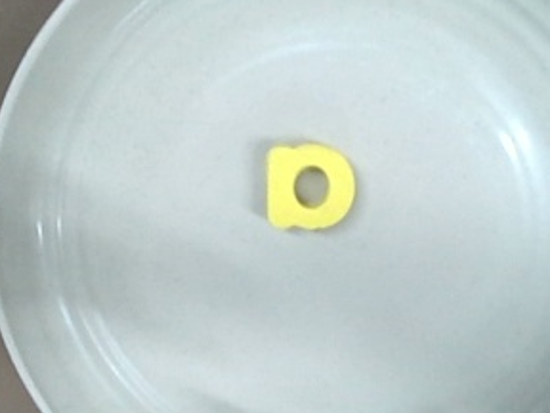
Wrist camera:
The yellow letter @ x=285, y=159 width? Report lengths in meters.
~0.025 meters.
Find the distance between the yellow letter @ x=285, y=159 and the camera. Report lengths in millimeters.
~214 millimeters.
